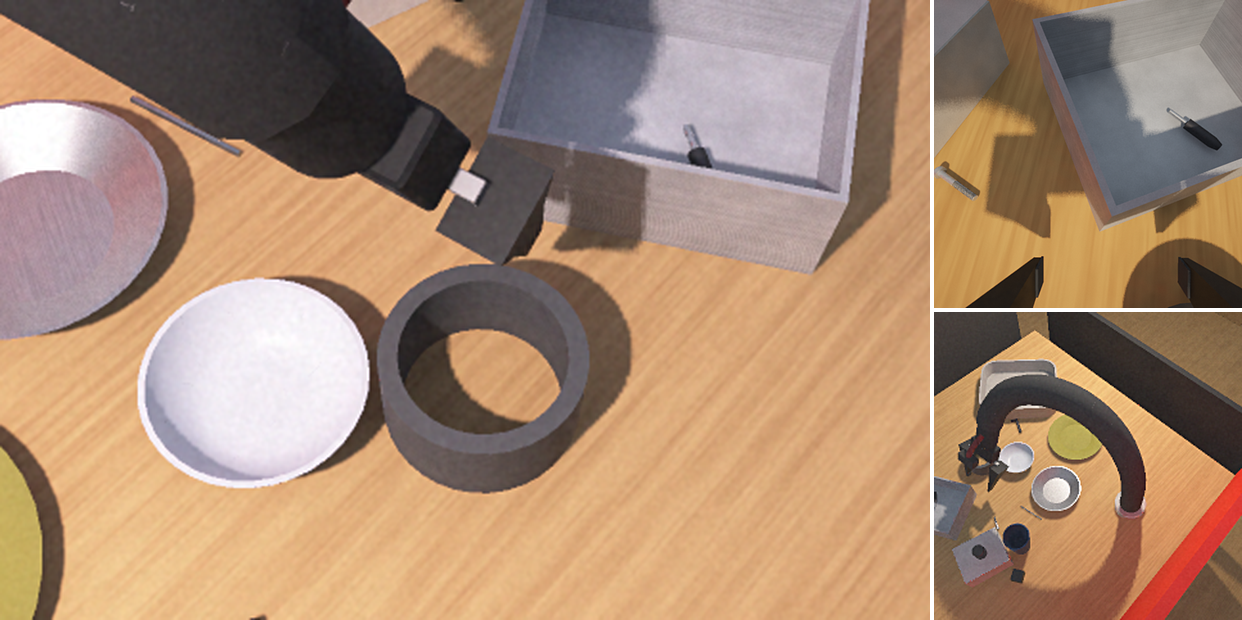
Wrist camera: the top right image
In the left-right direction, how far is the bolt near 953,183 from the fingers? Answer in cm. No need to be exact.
left 11 centimetres
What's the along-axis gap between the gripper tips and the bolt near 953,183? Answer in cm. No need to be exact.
approximately 4 centimetres
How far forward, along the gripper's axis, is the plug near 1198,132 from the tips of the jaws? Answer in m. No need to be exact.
approximately 0.07 metres
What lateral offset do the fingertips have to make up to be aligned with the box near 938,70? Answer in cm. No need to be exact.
left 11 centimetres
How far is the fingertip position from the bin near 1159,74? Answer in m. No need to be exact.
approximately 0.18 metres
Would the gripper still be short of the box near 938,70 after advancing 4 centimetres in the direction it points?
no
